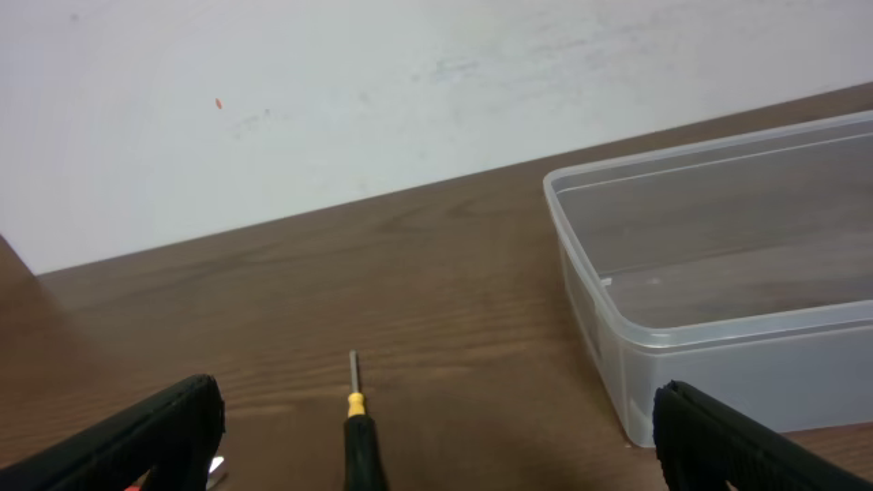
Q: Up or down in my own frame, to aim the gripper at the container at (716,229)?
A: Down
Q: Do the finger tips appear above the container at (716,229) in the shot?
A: No
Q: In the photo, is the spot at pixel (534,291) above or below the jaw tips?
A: Above
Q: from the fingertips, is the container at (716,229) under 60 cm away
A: Yes
